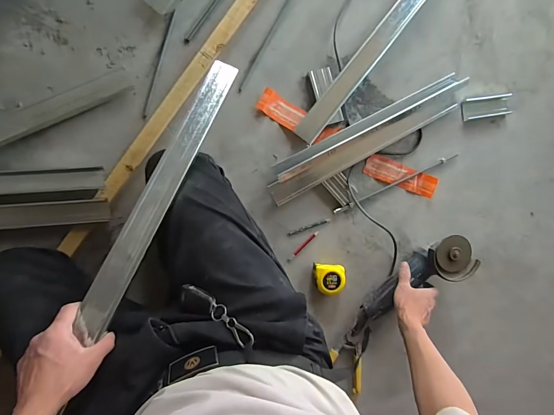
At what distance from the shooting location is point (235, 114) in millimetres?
726

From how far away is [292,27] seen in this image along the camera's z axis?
729mm

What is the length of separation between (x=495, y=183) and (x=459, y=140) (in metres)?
0.138

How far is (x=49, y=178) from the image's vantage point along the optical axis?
2.268ft

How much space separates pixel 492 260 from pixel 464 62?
0.496 meters

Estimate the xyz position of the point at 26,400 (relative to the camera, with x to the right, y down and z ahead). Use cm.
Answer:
(-29.8, 23.1, 40.8)

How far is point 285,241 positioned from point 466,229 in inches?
18.05

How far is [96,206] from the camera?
27.62 inches

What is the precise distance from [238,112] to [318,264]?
1.264ft

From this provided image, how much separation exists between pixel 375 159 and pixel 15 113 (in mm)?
755

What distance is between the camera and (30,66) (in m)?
0.675

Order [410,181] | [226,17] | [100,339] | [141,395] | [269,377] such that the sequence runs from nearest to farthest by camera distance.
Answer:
1. [269,377]
2. [141,395]
3. [100,339]
4. [226,17]
5. [410,181]

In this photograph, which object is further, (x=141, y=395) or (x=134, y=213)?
(x=134, y=213)

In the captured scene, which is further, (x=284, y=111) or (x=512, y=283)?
(x=512, y=283)

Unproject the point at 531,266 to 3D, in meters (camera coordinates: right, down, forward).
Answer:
(0.655, 0.152, 0.824)

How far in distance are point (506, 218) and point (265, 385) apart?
2.436ft

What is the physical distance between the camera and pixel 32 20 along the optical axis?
2.199 feet

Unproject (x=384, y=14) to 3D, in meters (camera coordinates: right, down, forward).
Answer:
(0.239, -0.426, 0.721)

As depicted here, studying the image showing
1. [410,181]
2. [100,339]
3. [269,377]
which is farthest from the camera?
[410,181]

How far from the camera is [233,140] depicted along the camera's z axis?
73.8 cm

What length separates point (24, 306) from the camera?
507mm

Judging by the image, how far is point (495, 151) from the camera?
2.575 ft

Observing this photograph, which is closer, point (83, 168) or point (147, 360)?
point (147, 360)
